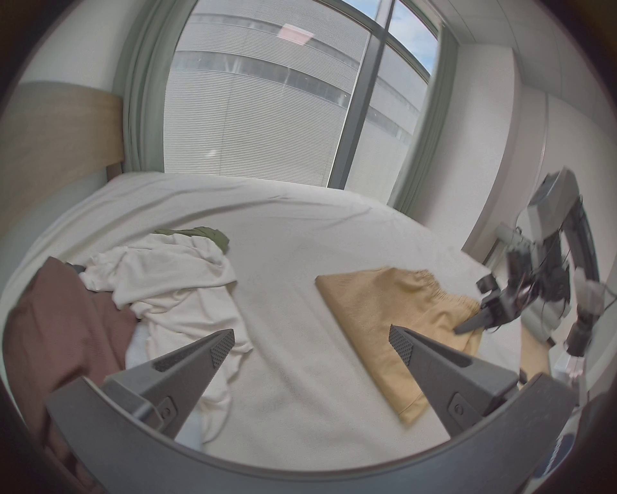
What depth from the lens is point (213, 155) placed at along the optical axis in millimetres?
928

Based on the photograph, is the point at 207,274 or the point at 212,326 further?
the point at 207,274

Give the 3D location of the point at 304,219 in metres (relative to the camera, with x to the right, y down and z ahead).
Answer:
(-0.013, -0.092, 0.557)

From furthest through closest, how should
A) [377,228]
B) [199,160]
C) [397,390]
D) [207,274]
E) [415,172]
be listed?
[415,172] > [199,160] > [377,228] > [207,274] > [397,390]

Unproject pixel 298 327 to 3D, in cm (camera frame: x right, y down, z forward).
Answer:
(-1.4, 11.7, 22.6)

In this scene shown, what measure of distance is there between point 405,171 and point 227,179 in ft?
5.37

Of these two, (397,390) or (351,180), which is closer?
(397,390)

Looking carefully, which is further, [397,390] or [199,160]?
[199,160]

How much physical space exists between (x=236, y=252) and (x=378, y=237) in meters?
0.49

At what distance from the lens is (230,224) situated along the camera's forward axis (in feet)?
1.38

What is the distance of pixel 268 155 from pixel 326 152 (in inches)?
19.63

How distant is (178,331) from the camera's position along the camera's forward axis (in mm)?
139

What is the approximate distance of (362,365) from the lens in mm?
192

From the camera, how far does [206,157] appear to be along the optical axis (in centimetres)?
91.3

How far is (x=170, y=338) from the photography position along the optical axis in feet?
0.42

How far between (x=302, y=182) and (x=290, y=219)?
0.89 m

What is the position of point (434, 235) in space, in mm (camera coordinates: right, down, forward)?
(799, -71, 896)

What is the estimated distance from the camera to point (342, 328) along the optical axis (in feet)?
0.79

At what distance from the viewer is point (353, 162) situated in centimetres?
131.8

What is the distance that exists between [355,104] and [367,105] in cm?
10.2

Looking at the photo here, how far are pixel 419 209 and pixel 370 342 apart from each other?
2037 millimetres

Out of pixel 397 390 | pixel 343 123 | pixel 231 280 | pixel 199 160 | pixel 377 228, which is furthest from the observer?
pixel 343 123

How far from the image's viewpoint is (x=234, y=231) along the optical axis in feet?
1.30
